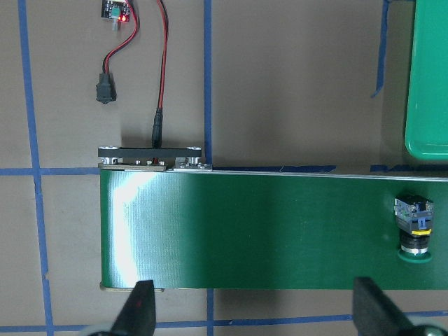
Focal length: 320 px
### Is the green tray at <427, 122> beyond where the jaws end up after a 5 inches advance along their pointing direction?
Yes.

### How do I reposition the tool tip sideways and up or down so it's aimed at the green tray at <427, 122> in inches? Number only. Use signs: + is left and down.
(-10.9, -3.5)

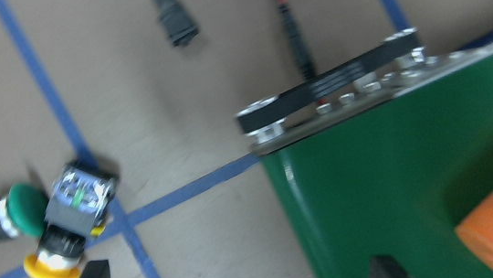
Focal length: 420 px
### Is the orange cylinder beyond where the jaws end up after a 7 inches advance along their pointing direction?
No.

